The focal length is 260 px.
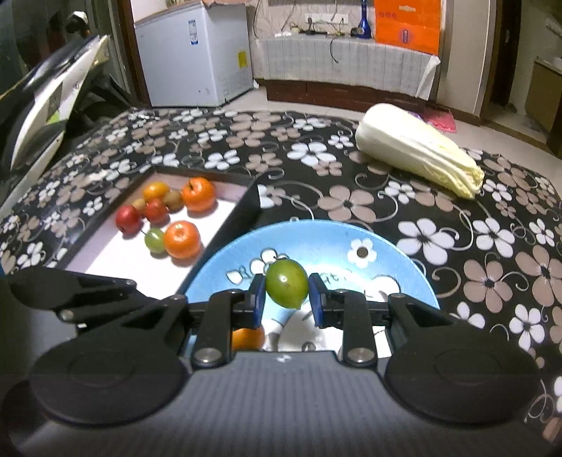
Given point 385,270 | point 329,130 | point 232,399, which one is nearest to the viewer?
point 232,399

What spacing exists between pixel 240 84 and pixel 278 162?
6.379ft

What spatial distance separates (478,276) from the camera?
0.22 meters

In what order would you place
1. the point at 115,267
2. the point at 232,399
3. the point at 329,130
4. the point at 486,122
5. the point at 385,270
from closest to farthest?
1. the point at 232,399
2. the point at 385,270
3. the point at 115,267
4. the point at 329,130
5. the point at 486,122

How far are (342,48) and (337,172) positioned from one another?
1.45 m

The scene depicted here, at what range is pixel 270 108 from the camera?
177.7 centimetres

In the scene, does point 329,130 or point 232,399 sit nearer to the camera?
point 232,399

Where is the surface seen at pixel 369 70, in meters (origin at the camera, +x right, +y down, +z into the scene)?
(0.536, -0.931, 1.417)

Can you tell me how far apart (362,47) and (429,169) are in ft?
4.69

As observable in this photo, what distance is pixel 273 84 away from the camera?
178.4 centimetres

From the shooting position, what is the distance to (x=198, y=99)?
1.84m

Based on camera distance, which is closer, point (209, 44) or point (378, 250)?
point (378, 250)

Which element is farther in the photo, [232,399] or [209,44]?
[209,44]

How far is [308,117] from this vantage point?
1.700 feet

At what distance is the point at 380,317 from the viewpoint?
0.281 ft

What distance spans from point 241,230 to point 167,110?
55.0 centimetres

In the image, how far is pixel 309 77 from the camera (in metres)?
1.62

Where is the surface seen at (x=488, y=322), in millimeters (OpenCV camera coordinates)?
(201, 105, 184)

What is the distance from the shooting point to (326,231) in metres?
0.25

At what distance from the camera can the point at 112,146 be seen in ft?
1.69

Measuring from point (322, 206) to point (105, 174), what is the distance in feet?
1.38

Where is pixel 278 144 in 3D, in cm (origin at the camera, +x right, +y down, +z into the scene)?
(-1.2, -12.4, 43.9)

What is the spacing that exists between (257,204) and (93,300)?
8.54 inches
